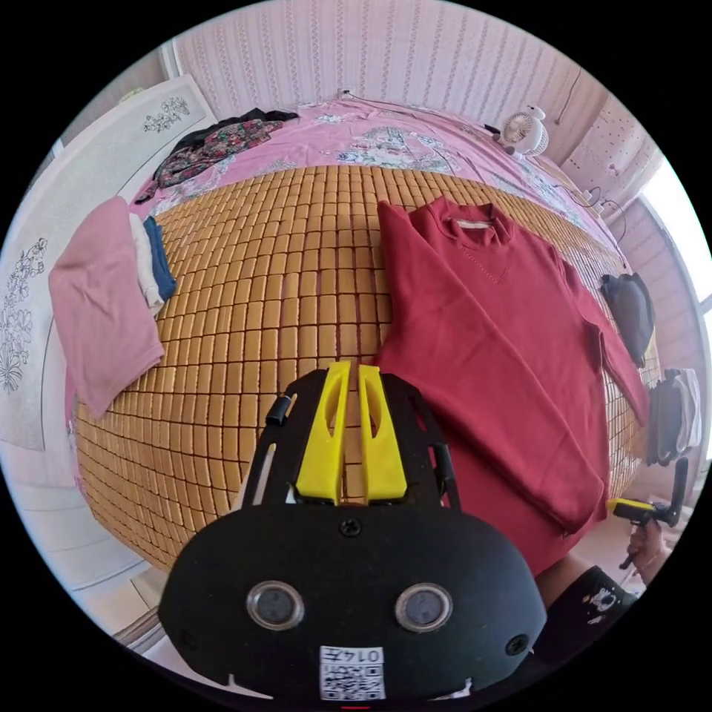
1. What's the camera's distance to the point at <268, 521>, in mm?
45 millimetres
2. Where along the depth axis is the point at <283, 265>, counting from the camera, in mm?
267 millimetres
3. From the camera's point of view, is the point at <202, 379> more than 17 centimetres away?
yes
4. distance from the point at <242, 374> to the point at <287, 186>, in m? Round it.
0.38 metres
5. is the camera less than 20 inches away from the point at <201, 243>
yes
